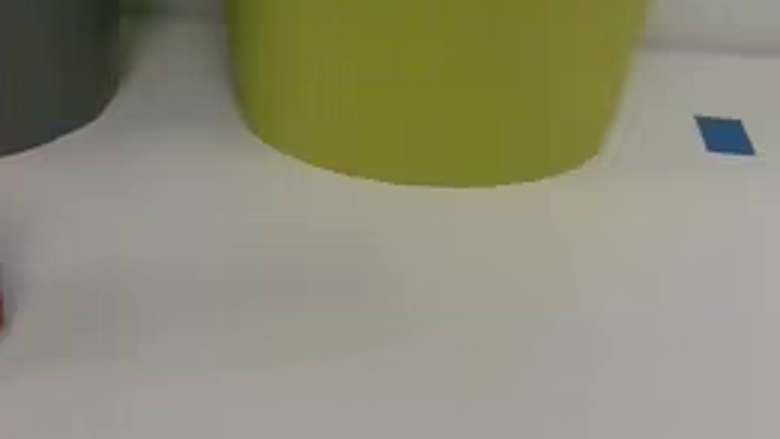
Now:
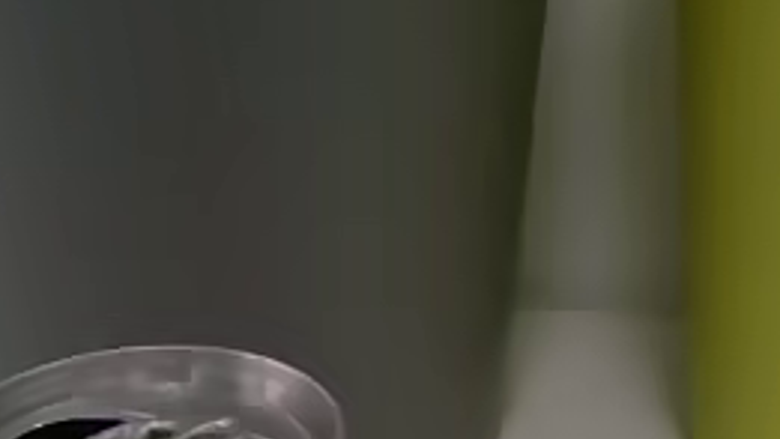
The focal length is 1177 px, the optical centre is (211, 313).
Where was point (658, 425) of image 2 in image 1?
[221, 80]
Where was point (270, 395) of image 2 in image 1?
out of view
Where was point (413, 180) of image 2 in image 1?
out of view
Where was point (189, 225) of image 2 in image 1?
out of view
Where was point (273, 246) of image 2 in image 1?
out of view
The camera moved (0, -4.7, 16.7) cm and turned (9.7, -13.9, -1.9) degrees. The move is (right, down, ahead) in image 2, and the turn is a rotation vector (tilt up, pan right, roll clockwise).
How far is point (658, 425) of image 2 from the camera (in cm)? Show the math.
Same point in image 1: (221, 80)
Lens distortion: small
With the camera's turn undone = (221, 80) rotated by (-9.7, 13.9, 1.9) degrees = (515, 284)
Shift in x = 515 − 658 = -143 px
Pixels from centre = 515 − 211 = 304 px
Depth = (focal length × move right − pixels from centre × move ahead) / shift = (1177 × 0 − 304 × 16.7) / (-143) = (0 − 5076.8) / (-143) = -5076.8 / (-143) = 35.5 cm
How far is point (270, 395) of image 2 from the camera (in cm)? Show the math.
Same point in image 1: out of view, so can't triangulate
Estimated depth ≈ 15.6 cm
